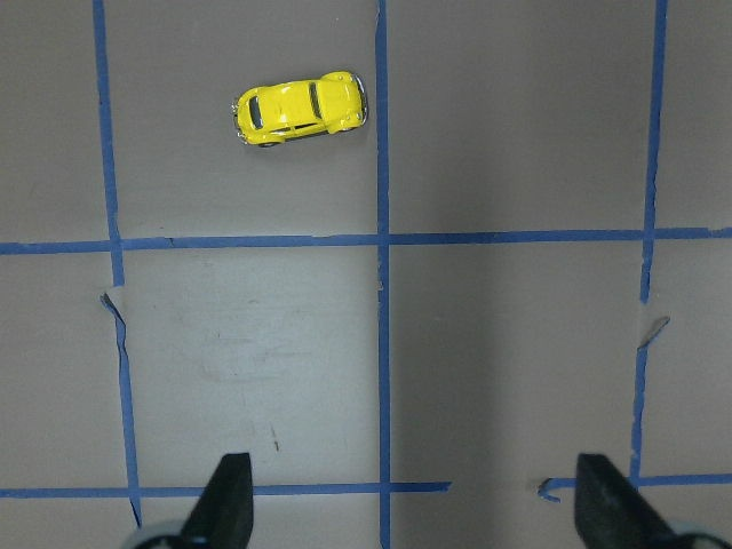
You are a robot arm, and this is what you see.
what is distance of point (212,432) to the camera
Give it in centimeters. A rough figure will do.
51 cm
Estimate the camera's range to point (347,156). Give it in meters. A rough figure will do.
0.47 m
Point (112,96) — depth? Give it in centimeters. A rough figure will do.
47 cm
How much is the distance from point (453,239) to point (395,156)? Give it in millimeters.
92 mm
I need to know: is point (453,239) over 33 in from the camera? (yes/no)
No
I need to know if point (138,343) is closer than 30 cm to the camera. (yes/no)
No
